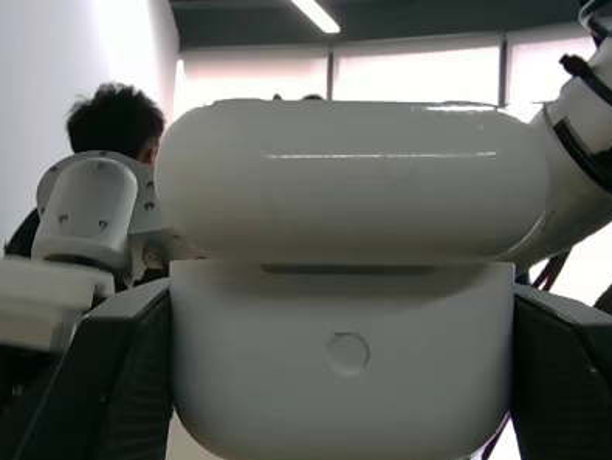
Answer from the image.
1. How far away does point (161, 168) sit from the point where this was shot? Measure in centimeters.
7.8
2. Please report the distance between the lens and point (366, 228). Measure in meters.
0.076
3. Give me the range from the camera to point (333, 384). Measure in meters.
0.085
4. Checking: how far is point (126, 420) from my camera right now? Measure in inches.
2.6
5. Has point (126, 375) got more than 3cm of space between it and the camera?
Yes.
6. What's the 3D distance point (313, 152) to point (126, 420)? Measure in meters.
0.038
